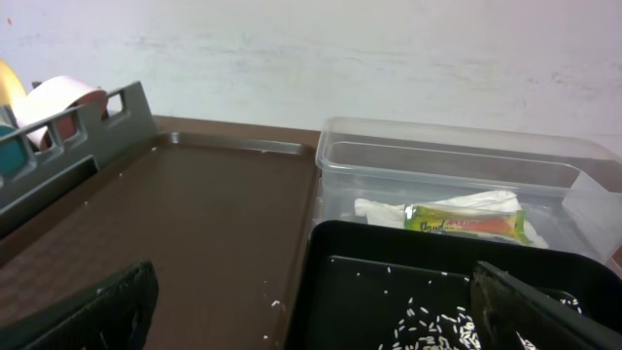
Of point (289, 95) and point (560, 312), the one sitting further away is point (289, 95).
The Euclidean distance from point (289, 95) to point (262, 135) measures 8.8 cm.
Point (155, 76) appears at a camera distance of 60.5 cm.
